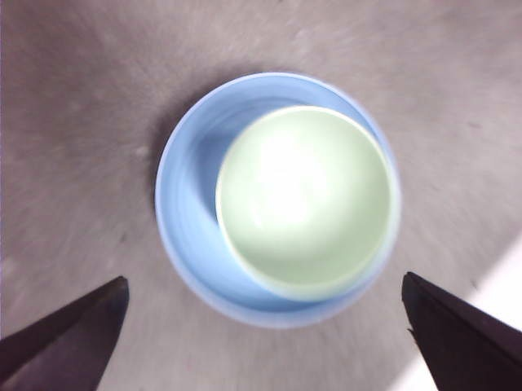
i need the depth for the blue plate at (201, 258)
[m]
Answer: 0.287 m
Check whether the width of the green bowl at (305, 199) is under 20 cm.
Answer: Yes
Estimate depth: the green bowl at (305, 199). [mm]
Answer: 322 mm
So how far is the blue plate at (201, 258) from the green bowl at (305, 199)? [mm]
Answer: 102 mm
